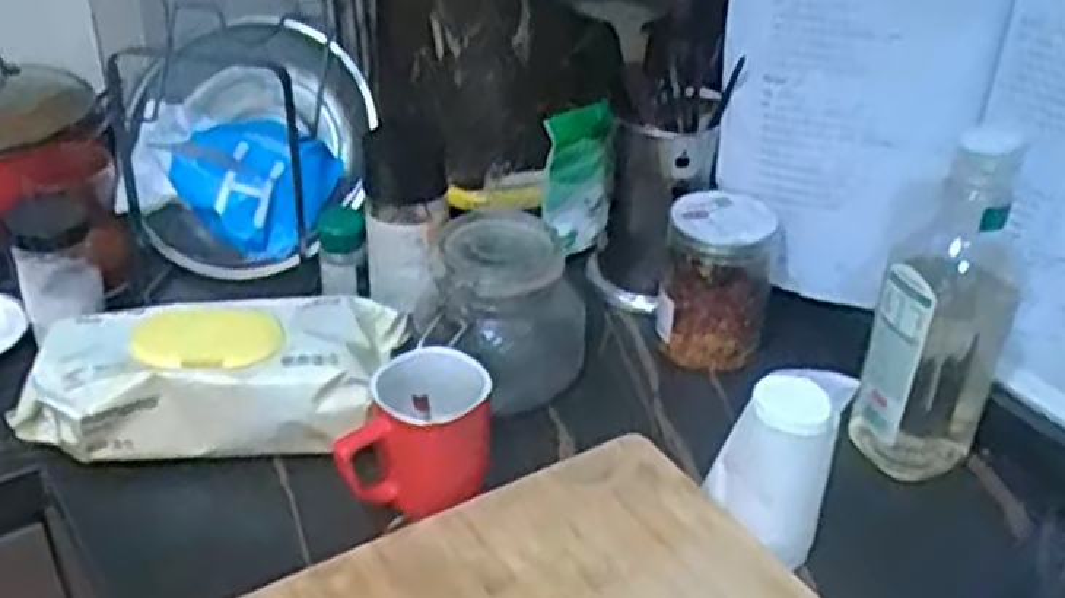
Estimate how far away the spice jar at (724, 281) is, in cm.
86.5
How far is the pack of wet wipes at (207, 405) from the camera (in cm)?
78.0
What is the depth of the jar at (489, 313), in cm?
81.7
